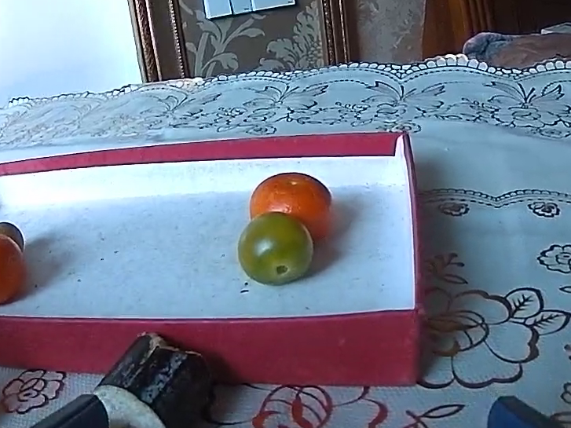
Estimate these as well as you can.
Which side edge of the image, right or left, would the tray at (129, 233) reach if pushed sideways along the longest route out?
Right
If this photo were printed across a two-page spread, which page would the tray at (129, 233) be on, right or left?
Left
